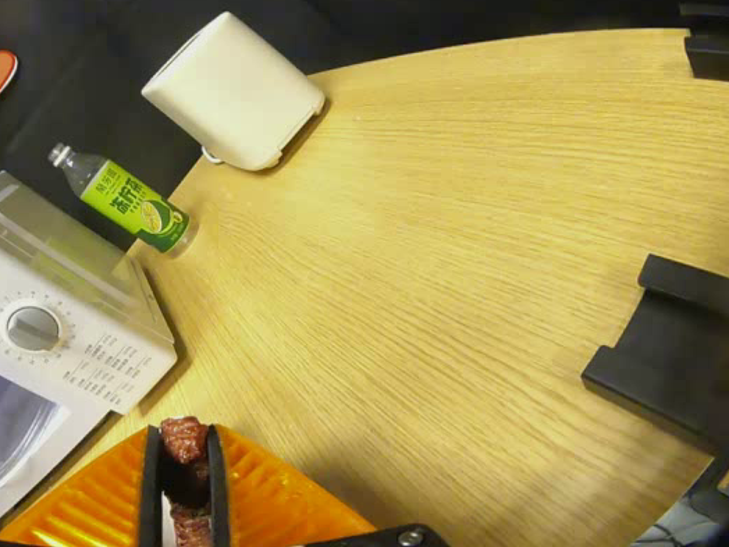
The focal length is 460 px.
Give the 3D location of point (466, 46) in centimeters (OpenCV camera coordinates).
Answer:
(11.3, -21.8, 35.1)

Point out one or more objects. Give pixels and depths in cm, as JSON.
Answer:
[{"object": "green-labelled bottle", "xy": [127, 202], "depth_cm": 45.3}, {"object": "white container", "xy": [233, 92], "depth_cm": 39.7}, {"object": "food", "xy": [187, 501], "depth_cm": 11.6}]

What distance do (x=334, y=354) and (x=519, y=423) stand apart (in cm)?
12.9

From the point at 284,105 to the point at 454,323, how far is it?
12.96 inches

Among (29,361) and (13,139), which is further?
(13,139)

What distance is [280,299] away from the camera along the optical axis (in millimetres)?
333

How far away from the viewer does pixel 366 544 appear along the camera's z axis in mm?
78

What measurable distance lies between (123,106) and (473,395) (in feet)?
2.567

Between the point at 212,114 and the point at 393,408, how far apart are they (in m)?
0.357

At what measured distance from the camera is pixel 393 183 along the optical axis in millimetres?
327

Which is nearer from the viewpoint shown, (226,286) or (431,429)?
(431,429)

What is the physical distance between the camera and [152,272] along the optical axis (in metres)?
0.542

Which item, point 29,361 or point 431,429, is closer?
point 431,429

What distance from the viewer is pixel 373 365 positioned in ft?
0.794

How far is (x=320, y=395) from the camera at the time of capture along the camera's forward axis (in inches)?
9.85

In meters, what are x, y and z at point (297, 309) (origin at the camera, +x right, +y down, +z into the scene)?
(-0.047, 0.029, 0.314)

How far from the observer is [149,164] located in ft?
2.388

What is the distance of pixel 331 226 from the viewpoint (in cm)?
34.7
